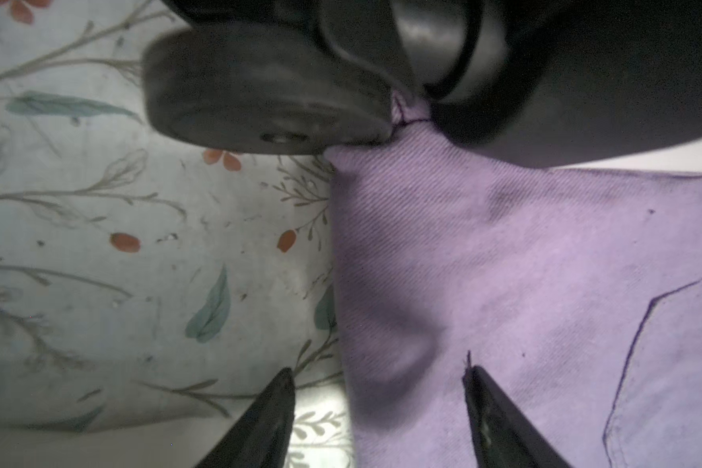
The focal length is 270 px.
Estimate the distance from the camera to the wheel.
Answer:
Estimated at 46 millimeters.
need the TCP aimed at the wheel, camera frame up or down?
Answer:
Nudge it up.
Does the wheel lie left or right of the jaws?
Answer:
Left!
